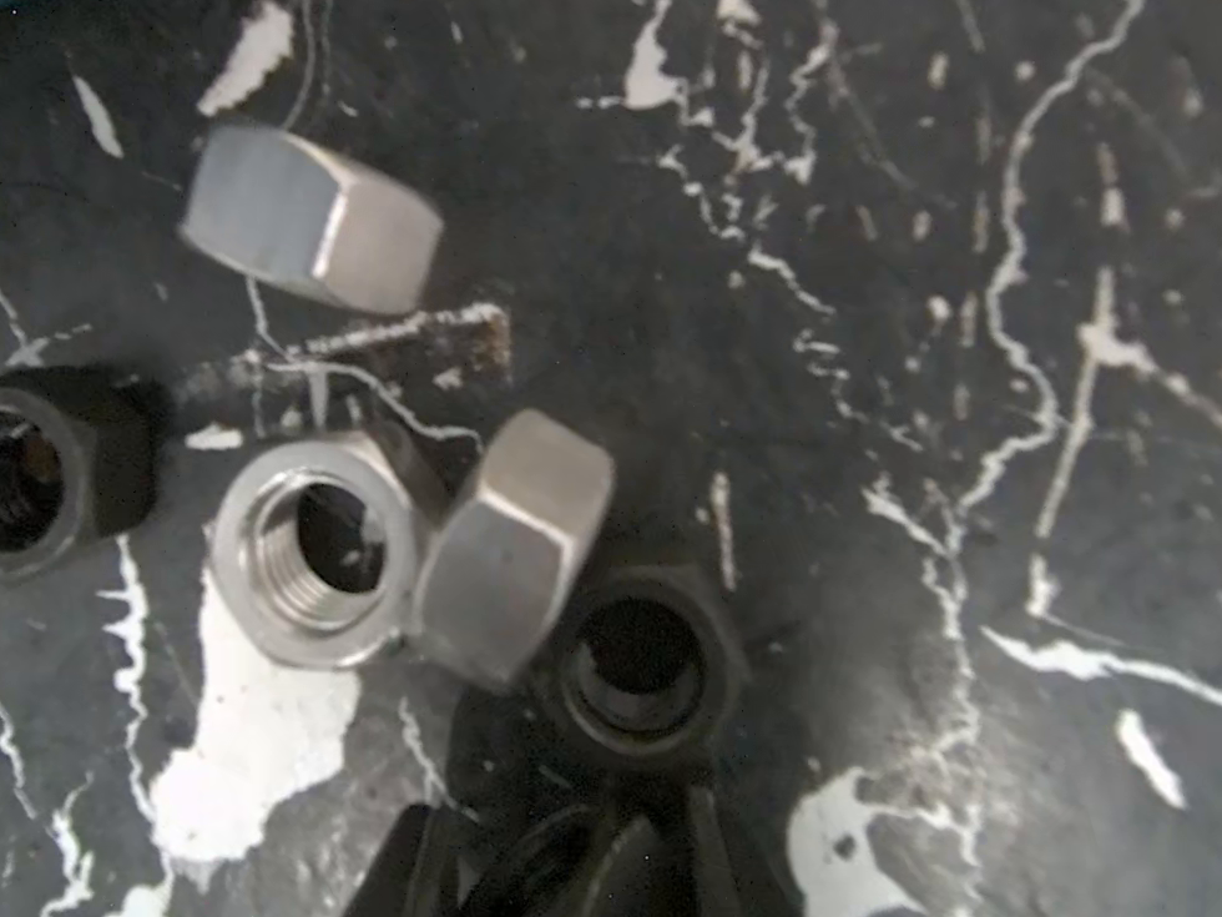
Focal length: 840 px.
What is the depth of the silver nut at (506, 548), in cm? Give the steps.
Physical size: about 1.3 cm
Edge pixels: (446, 518), (574, 582)
Size in pixels = sqrt((574 - 446)^2 + (582 - 518)^2) = 143 px
Distance = focal length * physical size / size in pixels = 840 * 1.3 / 143 = 7.6 cm
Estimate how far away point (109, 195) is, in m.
0.104
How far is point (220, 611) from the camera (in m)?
0.105
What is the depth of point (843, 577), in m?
0.096
